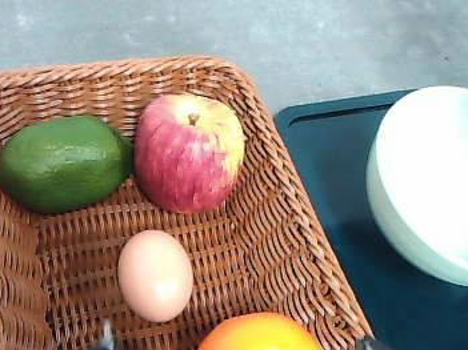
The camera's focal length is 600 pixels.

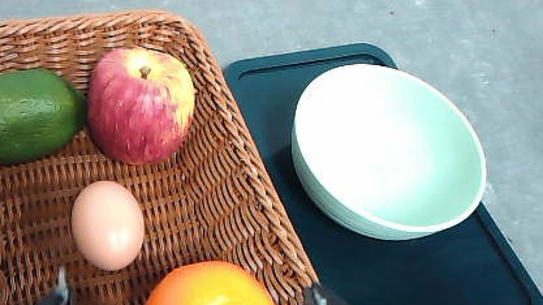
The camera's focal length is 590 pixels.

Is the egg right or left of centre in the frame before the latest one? left
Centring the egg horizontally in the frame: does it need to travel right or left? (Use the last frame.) right
